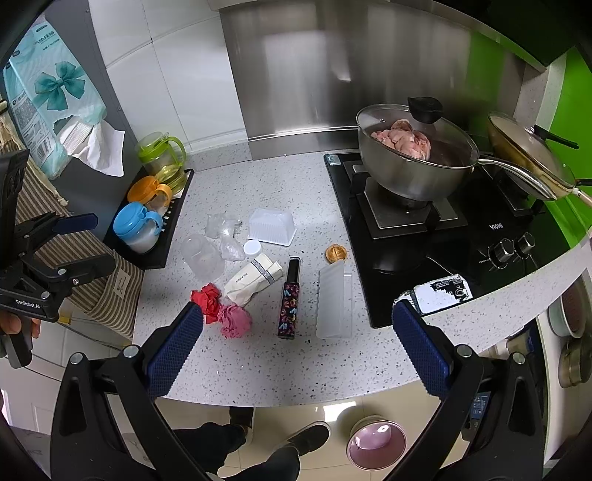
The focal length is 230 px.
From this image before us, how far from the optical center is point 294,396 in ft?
0.831

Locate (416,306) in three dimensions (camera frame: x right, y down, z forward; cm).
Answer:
(18.3, 10.1, 30.0)

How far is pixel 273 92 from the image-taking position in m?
0.431

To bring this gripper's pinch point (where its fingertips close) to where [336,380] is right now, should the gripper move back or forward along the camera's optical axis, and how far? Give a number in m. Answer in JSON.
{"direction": "forward", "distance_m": 0.133}

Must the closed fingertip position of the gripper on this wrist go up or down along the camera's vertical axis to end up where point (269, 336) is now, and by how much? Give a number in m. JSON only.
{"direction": "down", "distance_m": 0.103}

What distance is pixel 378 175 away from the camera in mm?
343

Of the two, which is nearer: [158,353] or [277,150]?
[158,353]

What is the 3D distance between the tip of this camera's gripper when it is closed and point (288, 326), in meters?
0.183

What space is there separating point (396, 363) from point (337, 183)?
36.4 centimetres

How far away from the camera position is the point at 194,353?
11.61 inches

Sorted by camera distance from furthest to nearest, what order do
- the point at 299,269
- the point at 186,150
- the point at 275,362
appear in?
1. the point at 186,150
2. the point at 299,269
3. the point at 275,362

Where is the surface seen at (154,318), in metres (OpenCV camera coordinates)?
(-0.252, 0.139, 0.332)

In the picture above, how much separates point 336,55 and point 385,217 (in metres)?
0.362

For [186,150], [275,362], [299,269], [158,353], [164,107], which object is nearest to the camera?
[158,353]

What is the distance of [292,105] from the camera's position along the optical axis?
0.463m

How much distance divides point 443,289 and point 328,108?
456 mm

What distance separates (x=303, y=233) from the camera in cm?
41.1

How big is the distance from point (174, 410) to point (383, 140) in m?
1.384

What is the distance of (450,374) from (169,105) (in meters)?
0.617

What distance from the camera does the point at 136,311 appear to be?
0.340 meters

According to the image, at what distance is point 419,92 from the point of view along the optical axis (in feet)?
1.403

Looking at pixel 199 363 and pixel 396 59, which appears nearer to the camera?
pixel 199 363

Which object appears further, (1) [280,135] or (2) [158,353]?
(1) [280,135]

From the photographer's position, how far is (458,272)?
31.9 cm

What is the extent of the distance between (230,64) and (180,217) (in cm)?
35.8

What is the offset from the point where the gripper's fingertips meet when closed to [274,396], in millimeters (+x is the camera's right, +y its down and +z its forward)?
(-30, 176, 126)

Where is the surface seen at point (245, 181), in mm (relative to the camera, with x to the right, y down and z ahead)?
(-119, -138, 516)
